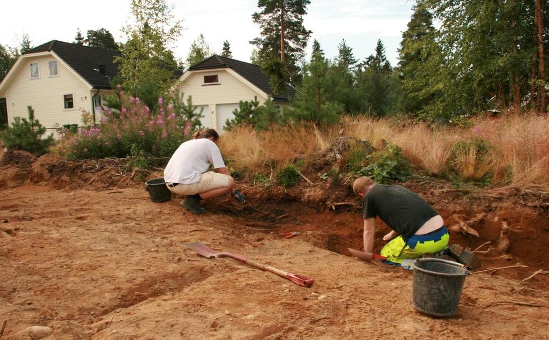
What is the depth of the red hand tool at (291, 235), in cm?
586.7
